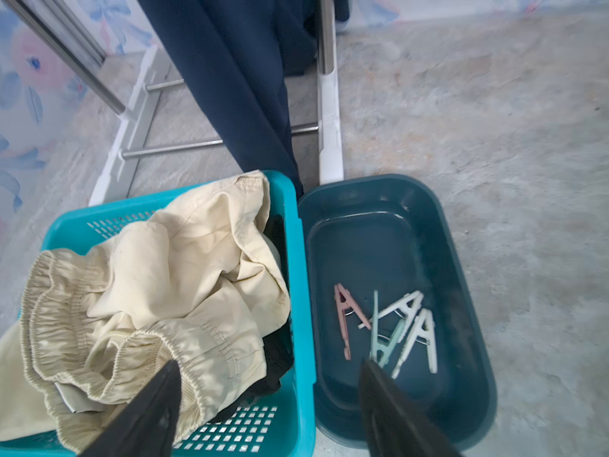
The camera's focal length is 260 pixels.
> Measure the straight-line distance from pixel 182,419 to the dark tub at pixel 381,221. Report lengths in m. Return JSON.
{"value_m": 0.298}
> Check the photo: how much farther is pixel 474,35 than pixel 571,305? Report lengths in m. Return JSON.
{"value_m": 0.157}
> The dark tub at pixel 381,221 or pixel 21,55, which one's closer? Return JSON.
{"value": "dark tub at pixel 381,221"}
